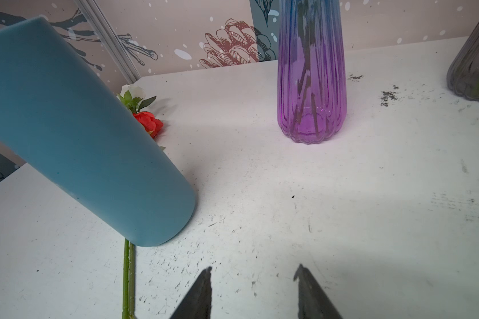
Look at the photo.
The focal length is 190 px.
Operator: What's the left-right and up-down distance between where the gripper is pointing and the matte blue vase seen at [80, 132]? I need it in centimeters. Answer in a sentence.
Robot: 13.4 cm left and 4.3 cm up should do it.
Operator: How far should you strafe to line up with the red flower seen at [150, 124]? I need it in centimeters. Tell me briefly.
Robot: 21.3 cm left or so.
Operator: Please report the distance between the lens and the red flower seen at [150, 124]. I need it in centimeters. Answer in a sentence.
Robot: The camera is 39.8 cm from the red flower seen at [150, 124].
Operator: Along the approach axis only, how far from the fingertips to the matte blue vase seen at [80, 132]? I need it in centimeters. Tell me briefly.
Robot: About 8.4 cm.
